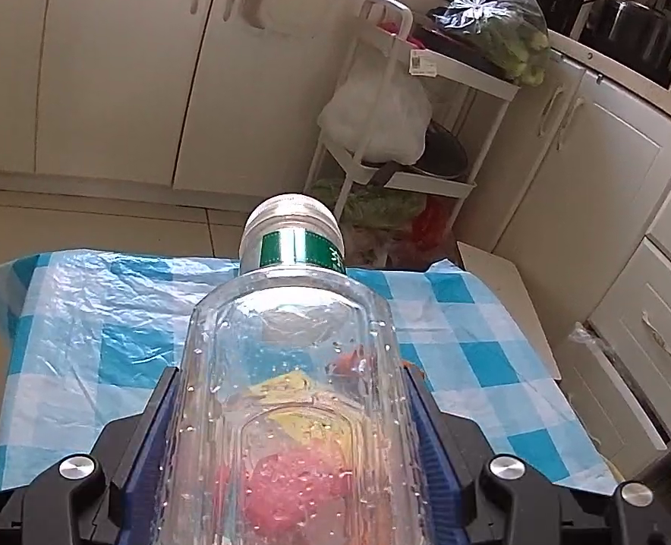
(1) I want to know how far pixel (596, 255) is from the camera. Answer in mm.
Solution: Somewhere near 875 mm.
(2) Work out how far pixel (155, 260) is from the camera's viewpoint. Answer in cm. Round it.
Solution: Roughly 40 cm from the viewpoint.
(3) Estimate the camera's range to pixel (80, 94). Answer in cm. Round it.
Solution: Somewhere near 91 cm.
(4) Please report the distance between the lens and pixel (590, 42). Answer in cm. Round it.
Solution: About 103 cm.
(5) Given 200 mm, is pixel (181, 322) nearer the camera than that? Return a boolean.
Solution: false
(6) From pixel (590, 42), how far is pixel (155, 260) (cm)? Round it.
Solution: That's roughly 124 cm.
